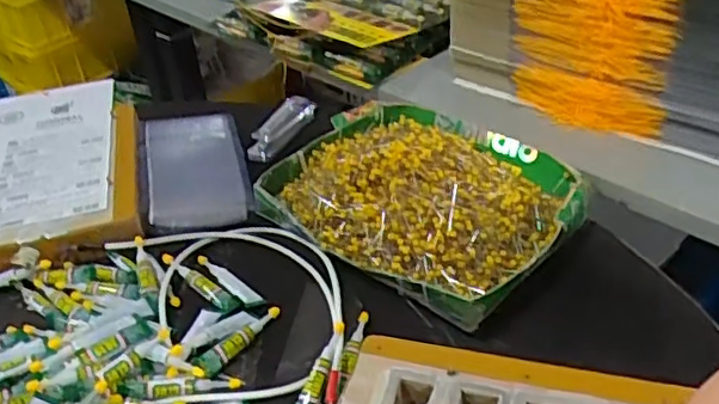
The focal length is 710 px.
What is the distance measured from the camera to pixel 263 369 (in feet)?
1.827

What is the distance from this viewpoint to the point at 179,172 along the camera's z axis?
0.728m

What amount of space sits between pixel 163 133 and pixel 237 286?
25.7 cm

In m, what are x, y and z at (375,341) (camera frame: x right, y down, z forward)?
(0.012, 0.100, 0.512)

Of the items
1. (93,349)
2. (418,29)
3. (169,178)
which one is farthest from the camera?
(418,29)

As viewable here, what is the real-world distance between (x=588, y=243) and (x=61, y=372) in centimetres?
45.1

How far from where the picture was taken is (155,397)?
511 mm

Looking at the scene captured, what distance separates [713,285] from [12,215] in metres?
0.727

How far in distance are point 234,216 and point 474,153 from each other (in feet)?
0.804

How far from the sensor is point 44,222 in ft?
2.166

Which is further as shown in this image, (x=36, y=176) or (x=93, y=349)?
(x=36, y=176)

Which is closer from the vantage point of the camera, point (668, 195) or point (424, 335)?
point (424, 335)

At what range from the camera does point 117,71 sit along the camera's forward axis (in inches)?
90.61

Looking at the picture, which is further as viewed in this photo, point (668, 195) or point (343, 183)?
point (668, 195)

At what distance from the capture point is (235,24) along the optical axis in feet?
3.491

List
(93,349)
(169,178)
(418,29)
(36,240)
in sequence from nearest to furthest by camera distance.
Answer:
(93,349) → (36,240) → (169,178) → (418,29)

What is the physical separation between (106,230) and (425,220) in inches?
11.42

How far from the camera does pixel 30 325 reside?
588 millimetres

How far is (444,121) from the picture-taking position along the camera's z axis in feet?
2.497

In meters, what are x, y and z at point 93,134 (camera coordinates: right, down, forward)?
(-0.291, -0.074, 0.781)

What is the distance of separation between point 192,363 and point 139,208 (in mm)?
197

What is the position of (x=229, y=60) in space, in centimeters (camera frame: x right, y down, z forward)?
(-40.4, -44.2, 222.7)

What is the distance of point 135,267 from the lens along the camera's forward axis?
63.2cm
